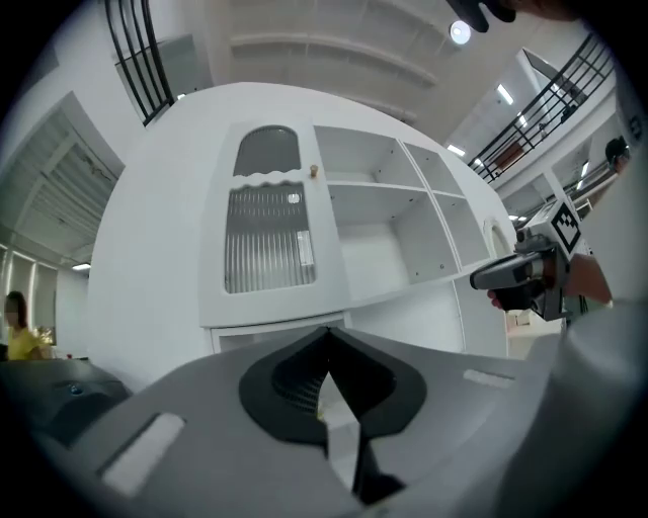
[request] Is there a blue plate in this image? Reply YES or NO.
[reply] NO
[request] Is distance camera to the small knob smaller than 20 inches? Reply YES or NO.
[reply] YES
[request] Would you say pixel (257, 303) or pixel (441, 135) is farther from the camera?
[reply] pixel (441, 135)
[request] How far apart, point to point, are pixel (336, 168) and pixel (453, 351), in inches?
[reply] 43.0 inches
